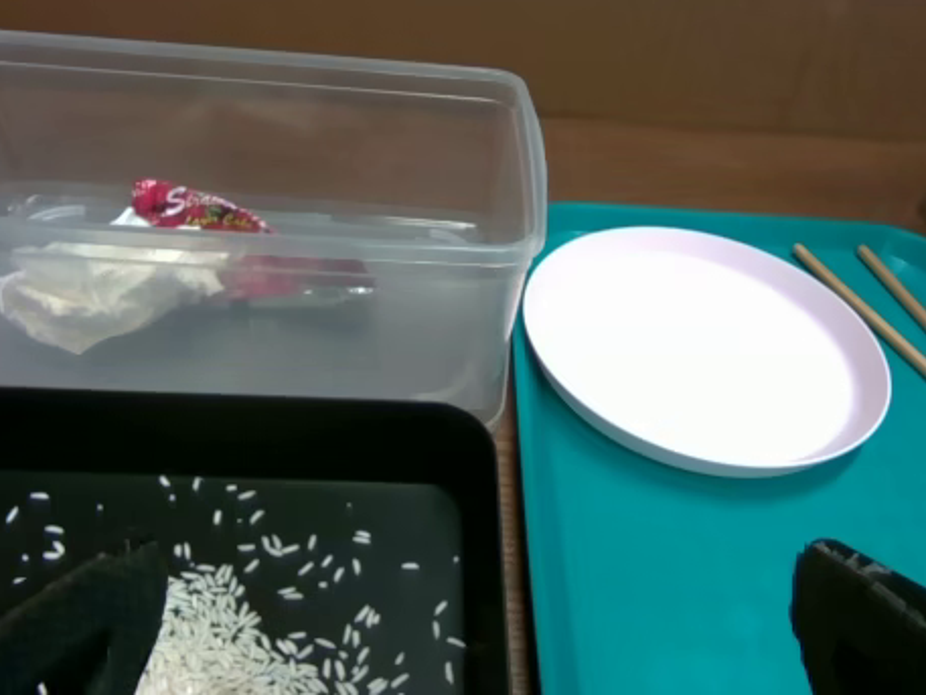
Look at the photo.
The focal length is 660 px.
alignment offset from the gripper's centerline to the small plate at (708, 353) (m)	right by 0.120, then down by 0.092
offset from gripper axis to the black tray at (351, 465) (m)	left by 0.053, then down by 0.095
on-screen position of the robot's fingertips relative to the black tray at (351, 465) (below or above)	below
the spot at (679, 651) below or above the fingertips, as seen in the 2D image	below
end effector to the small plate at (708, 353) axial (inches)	9.5
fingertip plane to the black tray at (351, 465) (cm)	14.7
